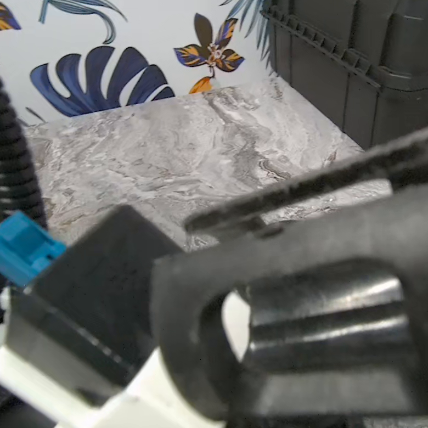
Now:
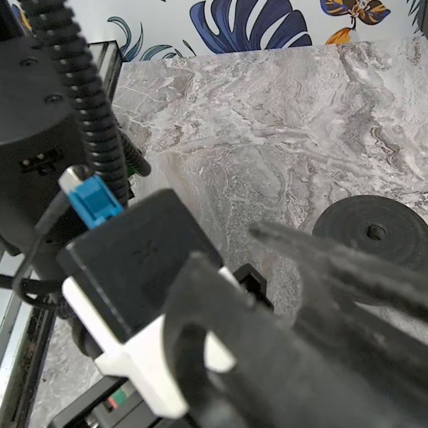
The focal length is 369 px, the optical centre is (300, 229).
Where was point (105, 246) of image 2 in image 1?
moved
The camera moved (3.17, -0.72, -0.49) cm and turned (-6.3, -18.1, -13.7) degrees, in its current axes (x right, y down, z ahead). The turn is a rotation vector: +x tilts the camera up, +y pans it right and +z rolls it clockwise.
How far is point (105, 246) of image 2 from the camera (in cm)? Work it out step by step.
Same point in image 1: it moved, so can't triangulate
Estimated depth: about 9.2 cm
